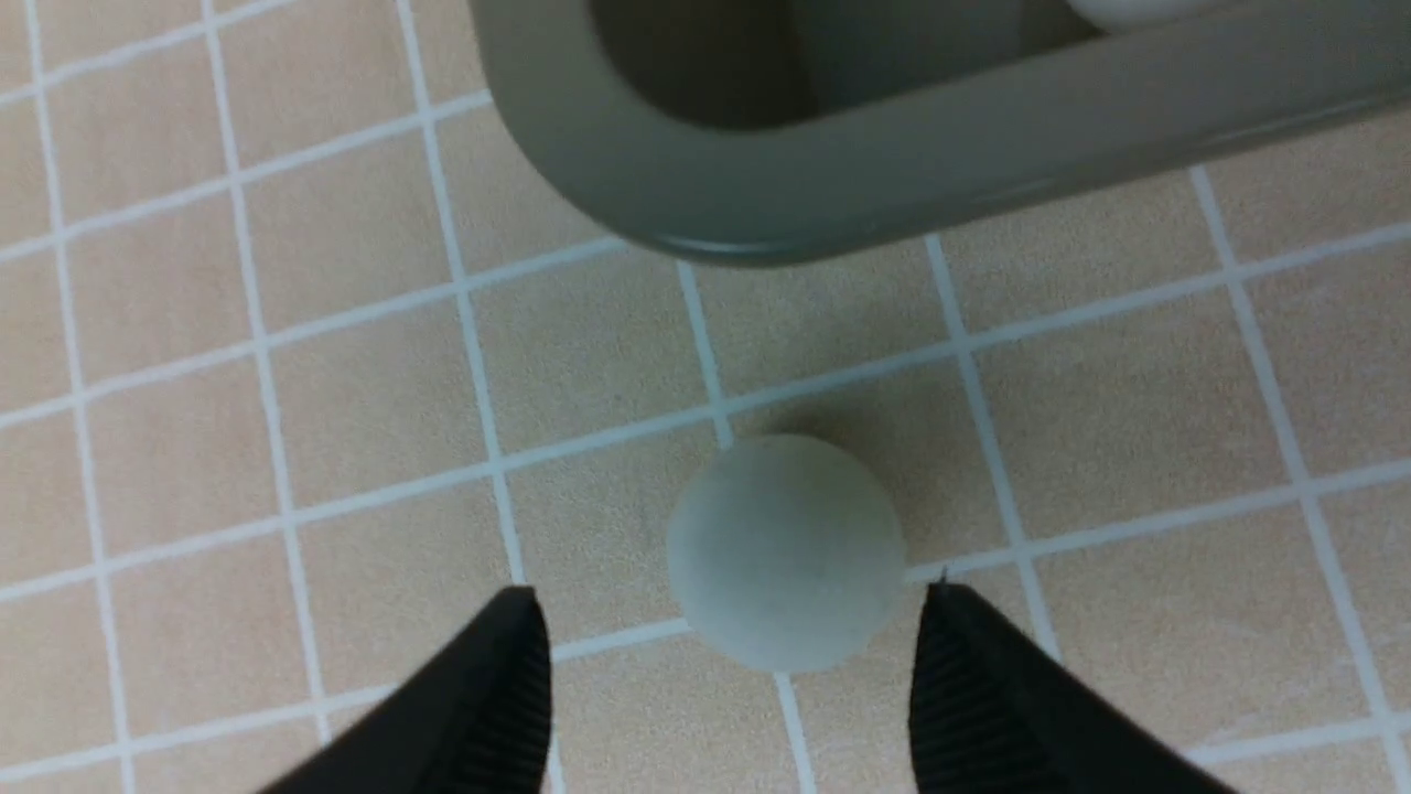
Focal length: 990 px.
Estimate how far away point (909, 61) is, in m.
0.191
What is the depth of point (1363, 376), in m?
0.171
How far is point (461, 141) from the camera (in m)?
0.213
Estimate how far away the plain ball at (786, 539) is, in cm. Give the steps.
True span ~ 3.8 cm
Edges: (786, 436), (786, 672)
Apparent span = 672 - 436 = 236 px
Depth = focal length * true span / apparent span = 990 * 3.8 / 236 = 15.9 cm
